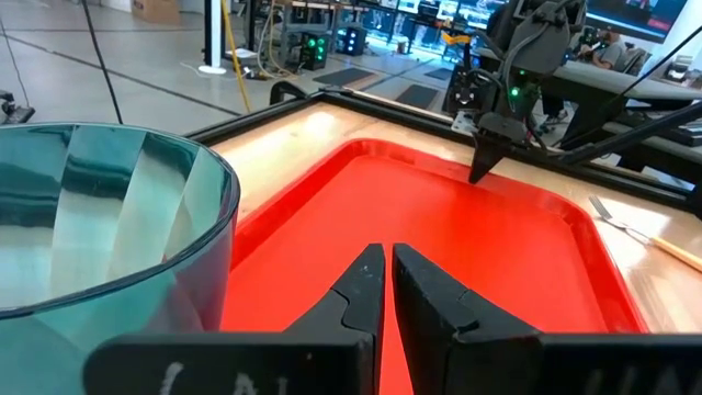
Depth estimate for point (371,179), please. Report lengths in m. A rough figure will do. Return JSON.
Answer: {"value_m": 0.49}
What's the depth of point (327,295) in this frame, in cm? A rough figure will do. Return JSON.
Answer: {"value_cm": 7}
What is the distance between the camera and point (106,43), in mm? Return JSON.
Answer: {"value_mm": 4237}
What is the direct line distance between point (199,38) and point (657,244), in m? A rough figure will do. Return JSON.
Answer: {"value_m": 5.95}
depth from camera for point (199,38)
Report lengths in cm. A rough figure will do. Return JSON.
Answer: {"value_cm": 519}
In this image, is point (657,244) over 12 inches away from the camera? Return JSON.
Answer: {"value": true}
